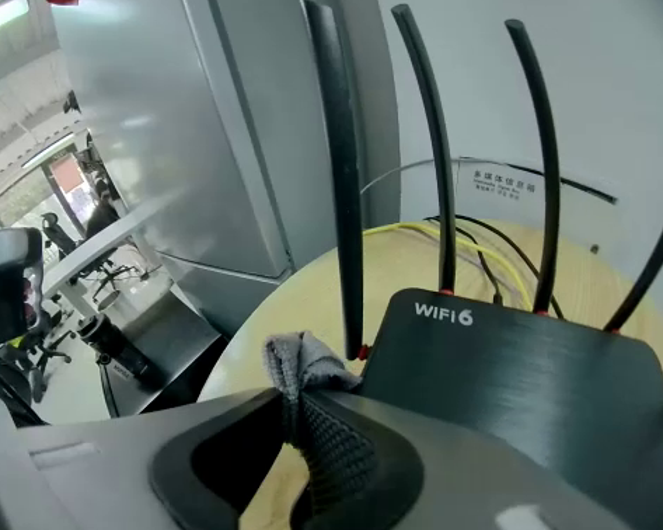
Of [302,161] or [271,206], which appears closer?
[271,206]

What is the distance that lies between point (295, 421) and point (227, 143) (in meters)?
0.256

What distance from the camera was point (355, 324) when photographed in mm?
128

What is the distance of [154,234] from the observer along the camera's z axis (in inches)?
16.66

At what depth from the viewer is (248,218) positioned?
0.256 meters

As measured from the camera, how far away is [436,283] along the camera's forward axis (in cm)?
21.6

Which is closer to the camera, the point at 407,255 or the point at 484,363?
the point at 484,363

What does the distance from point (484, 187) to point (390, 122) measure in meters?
0.319

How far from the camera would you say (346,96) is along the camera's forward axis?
7.3 centimetres

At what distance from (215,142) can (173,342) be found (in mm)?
515

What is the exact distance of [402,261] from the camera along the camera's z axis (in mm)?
252

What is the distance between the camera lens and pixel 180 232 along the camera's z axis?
35.2 centimetres

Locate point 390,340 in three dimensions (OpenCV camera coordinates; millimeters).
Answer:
(37, 45, 125)

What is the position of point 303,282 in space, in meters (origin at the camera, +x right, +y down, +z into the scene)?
(-0.033, 0.020, 0.246)

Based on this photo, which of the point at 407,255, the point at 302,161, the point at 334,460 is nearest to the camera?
the point at 334,460

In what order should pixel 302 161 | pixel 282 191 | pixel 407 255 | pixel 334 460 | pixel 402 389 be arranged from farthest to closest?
pixel 302 161 → pixel 282 191 → pixel 407 255 → pixel 402 389 → pixel 334 460

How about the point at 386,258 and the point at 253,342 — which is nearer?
the point at 253,342

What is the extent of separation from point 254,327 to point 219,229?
0.178m

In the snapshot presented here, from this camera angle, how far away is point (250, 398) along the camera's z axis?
0.078 metres

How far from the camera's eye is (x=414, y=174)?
0.403 m

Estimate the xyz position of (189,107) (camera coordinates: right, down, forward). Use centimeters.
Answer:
(-15.1, -18.5, 17.9)

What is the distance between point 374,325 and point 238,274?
256 millimetres

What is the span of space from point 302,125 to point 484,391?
0.395 m
